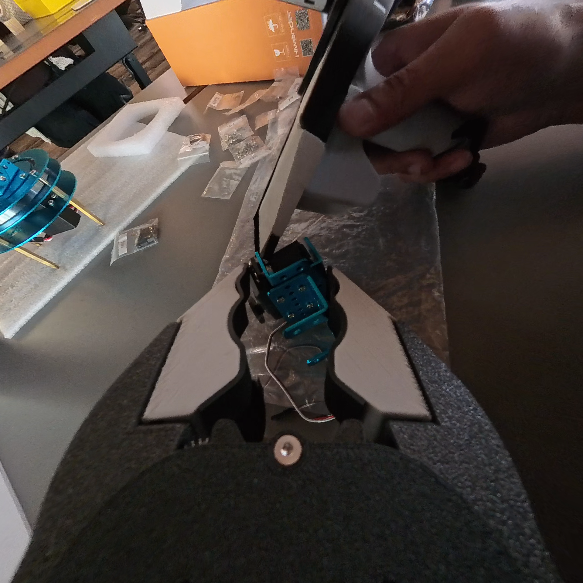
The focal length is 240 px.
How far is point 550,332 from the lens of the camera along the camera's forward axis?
5.40 inches

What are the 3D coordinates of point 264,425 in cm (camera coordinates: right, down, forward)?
(-1.7, 8.5, 15.6)

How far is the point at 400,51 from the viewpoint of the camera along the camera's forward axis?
135 millimetres

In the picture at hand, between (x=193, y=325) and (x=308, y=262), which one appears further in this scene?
(x=308, y=262)

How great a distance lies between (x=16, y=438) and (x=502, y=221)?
0.412 meters

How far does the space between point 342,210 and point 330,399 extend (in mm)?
134

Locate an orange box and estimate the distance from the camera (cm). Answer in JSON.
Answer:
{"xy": [233, 41], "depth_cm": 33.2}

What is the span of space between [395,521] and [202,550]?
0.032 meters

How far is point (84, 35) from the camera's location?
809mm

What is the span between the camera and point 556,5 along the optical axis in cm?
11.2

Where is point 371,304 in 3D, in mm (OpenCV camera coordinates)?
(33, 5, 102)

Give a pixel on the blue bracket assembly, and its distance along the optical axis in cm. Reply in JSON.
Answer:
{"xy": [296, 299], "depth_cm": 13.7}

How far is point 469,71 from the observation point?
11.6cm

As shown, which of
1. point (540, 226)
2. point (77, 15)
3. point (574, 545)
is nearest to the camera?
point (574, 545)

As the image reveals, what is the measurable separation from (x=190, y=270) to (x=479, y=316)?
23.0 centimetres

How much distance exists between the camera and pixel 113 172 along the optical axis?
354 millimetres

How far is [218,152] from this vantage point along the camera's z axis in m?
0.310

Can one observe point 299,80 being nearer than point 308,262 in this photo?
No

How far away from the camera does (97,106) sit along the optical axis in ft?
3.801

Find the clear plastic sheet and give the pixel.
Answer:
(378,252)
